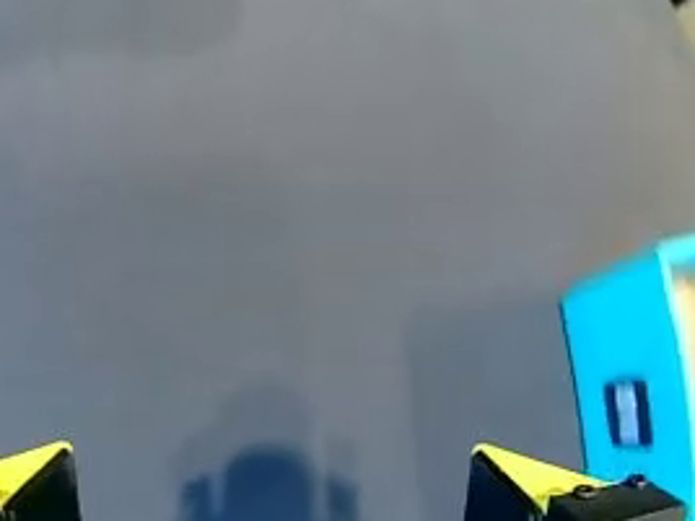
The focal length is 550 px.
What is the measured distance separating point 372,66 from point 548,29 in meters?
0.219

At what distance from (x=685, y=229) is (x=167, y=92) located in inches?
20.92

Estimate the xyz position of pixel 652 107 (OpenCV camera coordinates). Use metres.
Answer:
(0.349, -0.168, 0.532)

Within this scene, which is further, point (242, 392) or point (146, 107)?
point (146, 107)

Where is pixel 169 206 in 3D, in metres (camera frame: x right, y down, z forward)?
(-0.143, -0.044, 0.424)

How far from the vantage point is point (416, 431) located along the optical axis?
0.404 meters

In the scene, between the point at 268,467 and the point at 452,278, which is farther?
the point at 452,278

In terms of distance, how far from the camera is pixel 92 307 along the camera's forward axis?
15.48 inches

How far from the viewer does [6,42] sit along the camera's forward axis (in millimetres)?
445

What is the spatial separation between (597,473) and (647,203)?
0.267 meters

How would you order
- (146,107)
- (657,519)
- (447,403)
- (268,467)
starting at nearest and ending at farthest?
(657,519)
(268,467)
(447,403)
(146,107)

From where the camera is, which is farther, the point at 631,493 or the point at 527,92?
the point at 527,92

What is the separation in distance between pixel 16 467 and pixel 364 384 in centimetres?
33.1

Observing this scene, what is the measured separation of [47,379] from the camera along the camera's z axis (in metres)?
0.372

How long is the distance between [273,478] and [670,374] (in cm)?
28.9

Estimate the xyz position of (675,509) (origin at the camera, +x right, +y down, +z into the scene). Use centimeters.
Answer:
(5.8, 4.2, 7.4)

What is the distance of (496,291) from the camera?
0.444 meters

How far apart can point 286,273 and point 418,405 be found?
5.73 inches

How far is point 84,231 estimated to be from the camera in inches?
16.05

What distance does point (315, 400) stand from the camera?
400 mm

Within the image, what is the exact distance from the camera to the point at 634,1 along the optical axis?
58.3cm

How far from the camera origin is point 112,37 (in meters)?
0.461

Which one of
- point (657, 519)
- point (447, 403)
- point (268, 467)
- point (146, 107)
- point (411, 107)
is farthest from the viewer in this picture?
point (411, 107)
